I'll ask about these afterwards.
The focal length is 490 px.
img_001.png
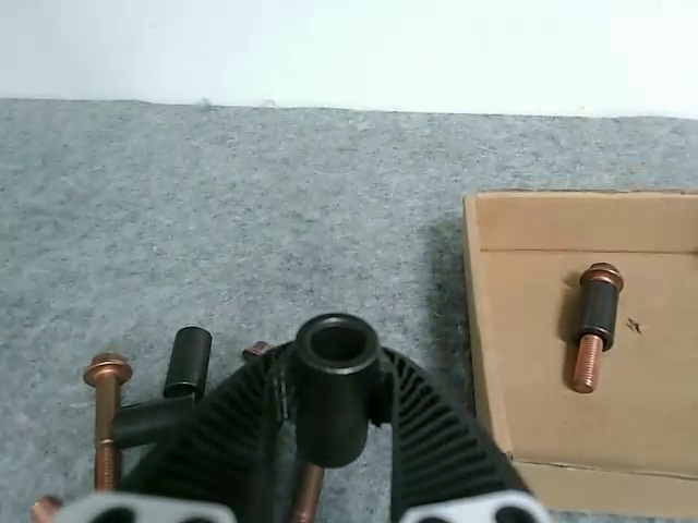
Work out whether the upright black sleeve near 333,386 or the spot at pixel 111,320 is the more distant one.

the spot at pixel 111,320

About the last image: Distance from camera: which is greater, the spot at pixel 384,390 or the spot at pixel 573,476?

the spot at pixel 573,476

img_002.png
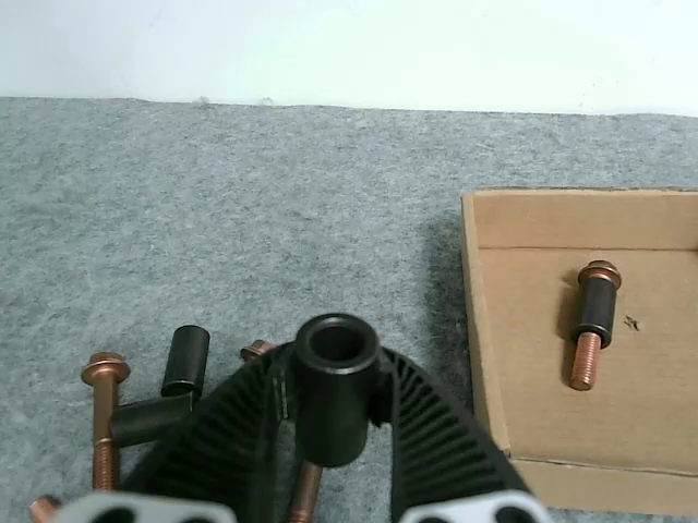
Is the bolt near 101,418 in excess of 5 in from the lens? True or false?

true

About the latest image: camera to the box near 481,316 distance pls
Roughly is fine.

about 8 in

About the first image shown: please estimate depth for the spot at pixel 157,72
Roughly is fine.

about 18 in

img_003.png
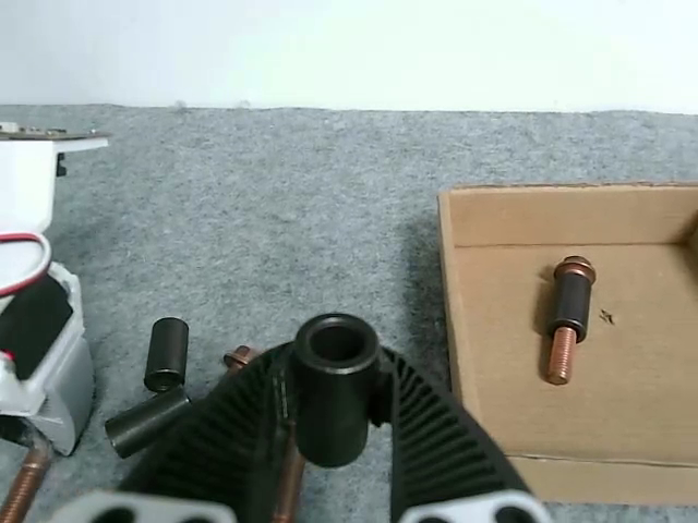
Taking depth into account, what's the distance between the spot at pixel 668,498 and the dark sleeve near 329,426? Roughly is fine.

about 5 in

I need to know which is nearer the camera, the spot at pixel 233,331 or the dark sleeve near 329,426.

the dark sleeve near 329,426

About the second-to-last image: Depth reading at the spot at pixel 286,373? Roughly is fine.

about 4 in

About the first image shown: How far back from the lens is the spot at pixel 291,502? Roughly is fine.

about 7 in

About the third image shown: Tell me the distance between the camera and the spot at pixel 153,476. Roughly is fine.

about 3 in

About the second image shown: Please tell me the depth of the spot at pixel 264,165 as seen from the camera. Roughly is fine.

about 15 in

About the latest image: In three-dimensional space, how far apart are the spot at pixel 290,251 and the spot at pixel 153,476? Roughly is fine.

about 9 in

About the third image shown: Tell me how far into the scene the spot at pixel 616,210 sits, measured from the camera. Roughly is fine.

about 11 in

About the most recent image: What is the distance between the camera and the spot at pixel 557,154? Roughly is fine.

about 15 in

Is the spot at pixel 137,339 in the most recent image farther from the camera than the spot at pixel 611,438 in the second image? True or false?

true

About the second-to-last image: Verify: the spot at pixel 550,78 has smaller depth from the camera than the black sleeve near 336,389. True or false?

false

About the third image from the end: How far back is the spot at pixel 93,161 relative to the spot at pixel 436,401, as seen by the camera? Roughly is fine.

about 12 in

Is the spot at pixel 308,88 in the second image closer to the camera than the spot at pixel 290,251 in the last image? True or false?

false

